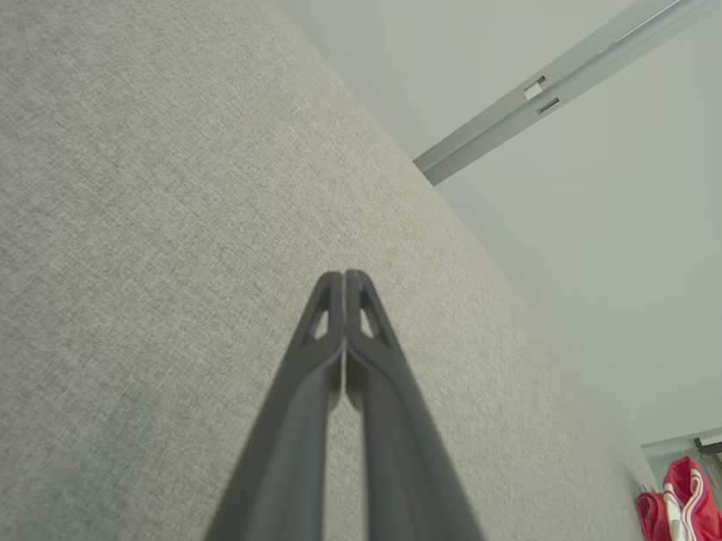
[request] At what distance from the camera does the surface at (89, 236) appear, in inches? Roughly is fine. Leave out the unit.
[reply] 6
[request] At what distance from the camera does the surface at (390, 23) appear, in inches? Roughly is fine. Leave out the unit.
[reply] 25
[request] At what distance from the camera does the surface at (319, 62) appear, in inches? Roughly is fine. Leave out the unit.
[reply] 14
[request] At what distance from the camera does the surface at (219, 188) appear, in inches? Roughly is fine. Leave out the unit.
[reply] 8
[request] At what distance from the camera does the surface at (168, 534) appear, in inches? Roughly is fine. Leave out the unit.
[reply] 5
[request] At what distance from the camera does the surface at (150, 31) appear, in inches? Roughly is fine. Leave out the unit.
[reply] 8
